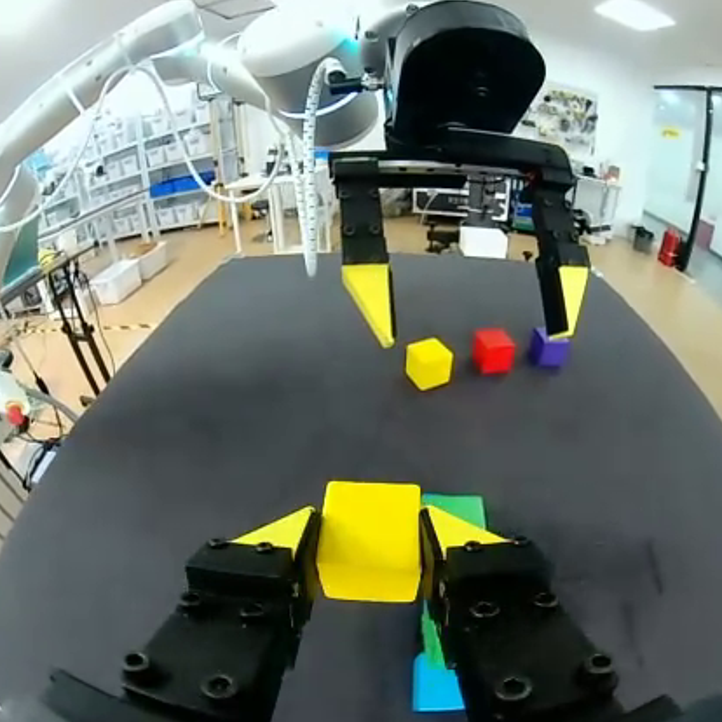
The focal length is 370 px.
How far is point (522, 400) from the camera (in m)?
0.314
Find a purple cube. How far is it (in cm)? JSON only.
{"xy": [548, 351], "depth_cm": 34.3}
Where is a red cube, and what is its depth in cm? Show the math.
Location: (494, 347)
Edge pixels: (494, 330), (494, 374)
Span in pixels = 374 - 330 = 44 px
Physical span: about 4.2 cm
Distance from the camera = focal length * physical span / span in pixels = 370 * 4.2 / 44 = 35.3 cm
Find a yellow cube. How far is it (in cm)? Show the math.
Location: (428, 356)
Edge pixels: (429, 339), (429, 389)
Span in pixels = 389 - 339 = 50 px
Physical span: about 4.5 cm
Distance from the camera = focal length * physical span / span in pixels = 370 * 4.5 / 50 = 33.3 cm
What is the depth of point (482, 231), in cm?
233.2
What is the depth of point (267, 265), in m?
0.566
